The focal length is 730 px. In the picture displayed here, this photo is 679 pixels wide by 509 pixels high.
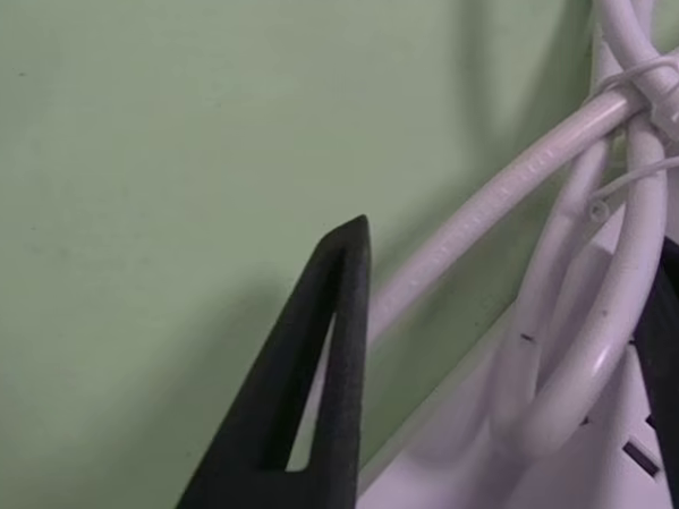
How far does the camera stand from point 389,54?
6.51 inches

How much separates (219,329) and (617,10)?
0.349 feet

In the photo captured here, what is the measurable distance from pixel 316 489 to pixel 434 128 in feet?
0.315

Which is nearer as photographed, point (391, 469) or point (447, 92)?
point (391, 469)

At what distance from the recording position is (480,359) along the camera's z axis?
5.64 inches

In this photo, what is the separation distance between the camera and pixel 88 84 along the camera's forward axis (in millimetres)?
164

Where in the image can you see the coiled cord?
(620, 312)

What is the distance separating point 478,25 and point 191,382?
10.1 cm

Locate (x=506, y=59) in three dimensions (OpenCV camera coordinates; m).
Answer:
(0.038, -0.045, 0.165)

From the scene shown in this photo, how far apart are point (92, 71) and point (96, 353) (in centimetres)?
6.0

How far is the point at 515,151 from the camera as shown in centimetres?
16.0

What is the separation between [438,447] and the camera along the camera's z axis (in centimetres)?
14.0

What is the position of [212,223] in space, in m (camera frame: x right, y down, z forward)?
(-0.026, -0.006, 0.157)

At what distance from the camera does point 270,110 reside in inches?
6.40

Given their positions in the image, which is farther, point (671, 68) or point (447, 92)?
point (447, 92)

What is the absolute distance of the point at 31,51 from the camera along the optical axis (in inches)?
6.54

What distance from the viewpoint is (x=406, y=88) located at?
0.164 metres
